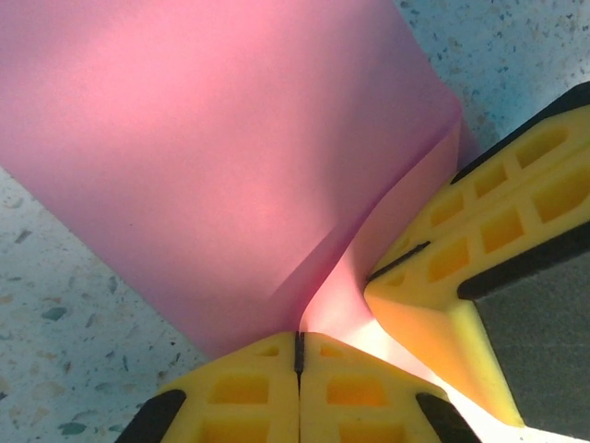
Input: Depth reading at point x=134, y=221? Tell me briefly.
Output: Looks like 3.2 inches.
Input: In this picture, how far from the camera is point x=255, y=244? Tell me briefly.
Output: It's about 3.5 inches away.
Input: is point x=436, y=425 further away than 3 inches from cam
Output: no
Input: Work out which of point x=51, y=140 and point x=422, y=205 is closer to the camera. Tell me briefly.
Output: Point x=51, y=140, by the look of it.
Input: Estimate the camera's range to point x=376, y=298. Tell me briefly.
Output: 3.5 inches.
